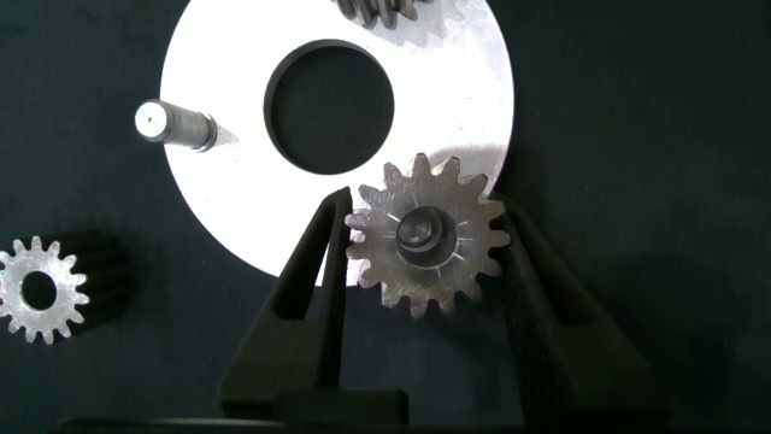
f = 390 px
Please report the distance between the lens and the white carrier disc. A rough figure will do.
It's 15 cm away.
What's the depth of the carrier pins in this frame? A rough figure will do.
It's about 13 cm away.
How far back from the lens is the planetary gear? A rough figure will do.
Its depth is about 10 cm.
